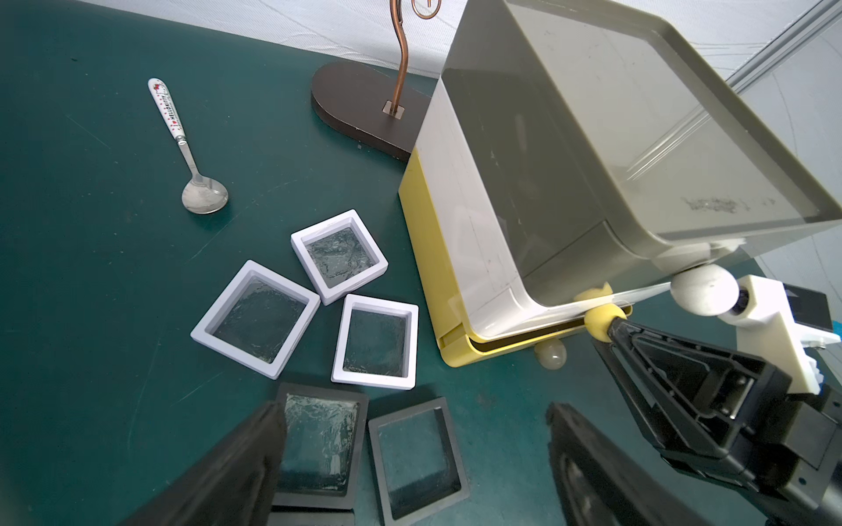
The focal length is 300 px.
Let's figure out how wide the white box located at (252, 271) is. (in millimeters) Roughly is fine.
70 mm
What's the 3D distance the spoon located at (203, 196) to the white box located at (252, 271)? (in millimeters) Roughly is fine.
85 mm
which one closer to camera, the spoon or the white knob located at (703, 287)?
The white knob
